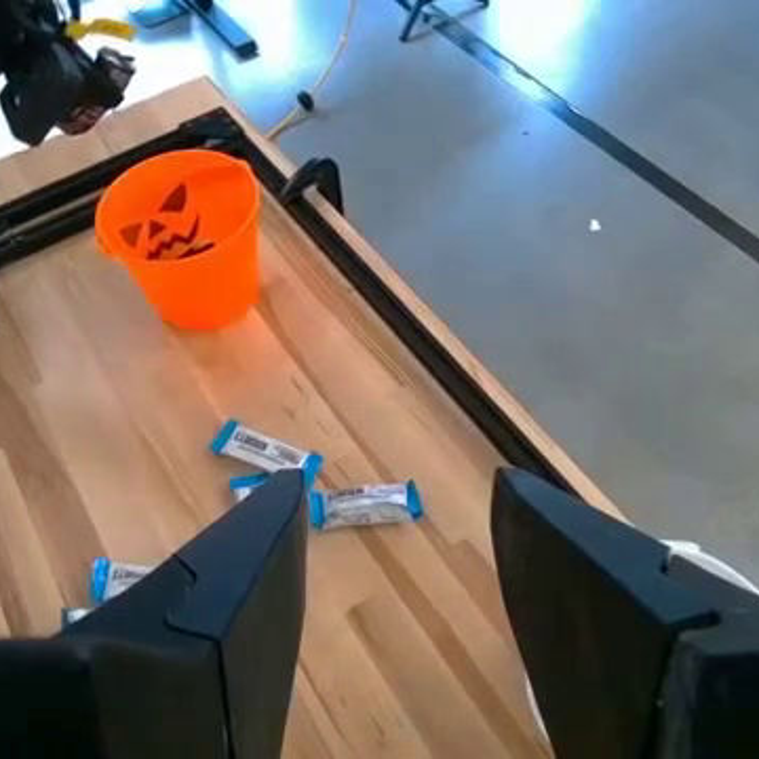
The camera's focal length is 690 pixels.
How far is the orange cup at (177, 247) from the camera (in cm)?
66.6
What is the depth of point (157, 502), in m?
0.577
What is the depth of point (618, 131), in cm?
213.8
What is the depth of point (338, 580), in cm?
53.2
